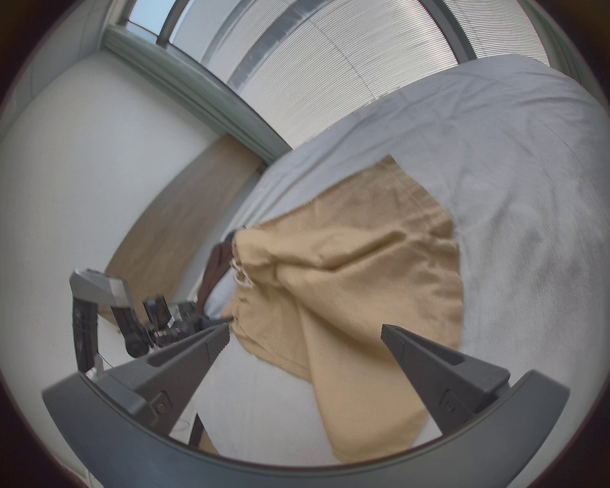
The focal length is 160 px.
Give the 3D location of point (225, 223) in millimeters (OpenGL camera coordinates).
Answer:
(-522, 139, -1023)

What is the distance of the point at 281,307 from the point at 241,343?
0.394 feet

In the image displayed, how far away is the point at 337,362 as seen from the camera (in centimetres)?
15.0

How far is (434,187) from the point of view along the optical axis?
0.19m

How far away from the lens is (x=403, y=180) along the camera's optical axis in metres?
0.24

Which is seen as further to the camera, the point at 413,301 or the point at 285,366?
the point at 285,366

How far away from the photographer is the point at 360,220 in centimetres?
26.3

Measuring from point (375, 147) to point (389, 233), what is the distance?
0.31m

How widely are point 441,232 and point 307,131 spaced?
123.5 cm

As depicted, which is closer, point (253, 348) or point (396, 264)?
point (396, 264)

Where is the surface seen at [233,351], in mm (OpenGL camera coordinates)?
(-152, -229, -296)

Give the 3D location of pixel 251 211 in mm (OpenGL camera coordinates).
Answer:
(-273, 167, -809)

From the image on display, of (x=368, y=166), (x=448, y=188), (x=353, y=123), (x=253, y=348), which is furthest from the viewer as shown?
(x=353, y=123)

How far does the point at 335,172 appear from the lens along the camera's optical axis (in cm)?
42.4

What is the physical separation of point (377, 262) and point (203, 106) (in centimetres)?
153.9

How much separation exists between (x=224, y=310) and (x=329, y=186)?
415 mm

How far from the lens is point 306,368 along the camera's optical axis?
0.591 feet

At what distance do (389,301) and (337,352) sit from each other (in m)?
0.08

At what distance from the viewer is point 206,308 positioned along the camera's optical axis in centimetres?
42.7

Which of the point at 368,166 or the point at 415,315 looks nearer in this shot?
the point at 415,315

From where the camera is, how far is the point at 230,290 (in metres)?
0.42

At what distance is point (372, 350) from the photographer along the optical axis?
140 mm

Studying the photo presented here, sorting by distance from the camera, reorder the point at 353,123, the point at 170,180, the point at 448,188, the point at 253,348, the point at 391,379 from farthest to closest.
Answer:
1. the point at 170,180
2. the point at 353,123
3. the point at 253,348
4. the point at 448,188
5. the point at 391,379
